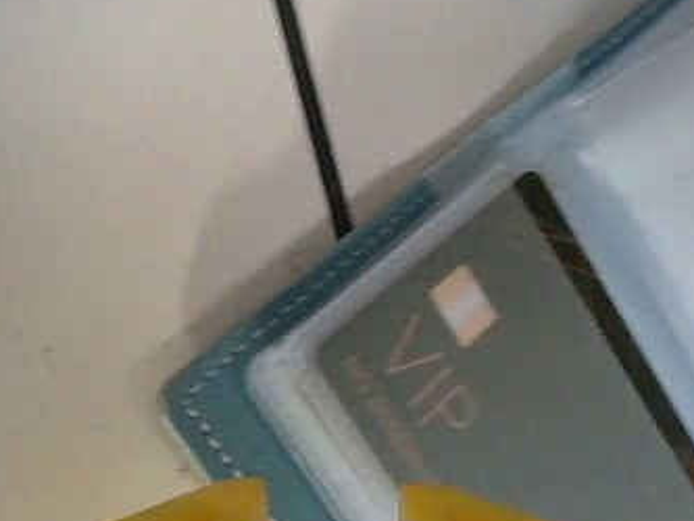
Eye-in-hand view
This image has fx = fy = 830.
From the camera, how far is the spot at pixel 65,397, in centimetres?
11.5
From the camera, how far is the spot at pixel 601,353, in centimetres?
14.9
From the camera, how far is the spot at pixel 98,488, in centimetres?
11.6
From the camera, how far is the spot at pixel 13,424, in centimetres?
11.1
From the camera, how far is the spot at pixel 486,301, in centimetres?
13.8
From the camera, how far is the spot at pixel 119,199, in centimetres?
12.0
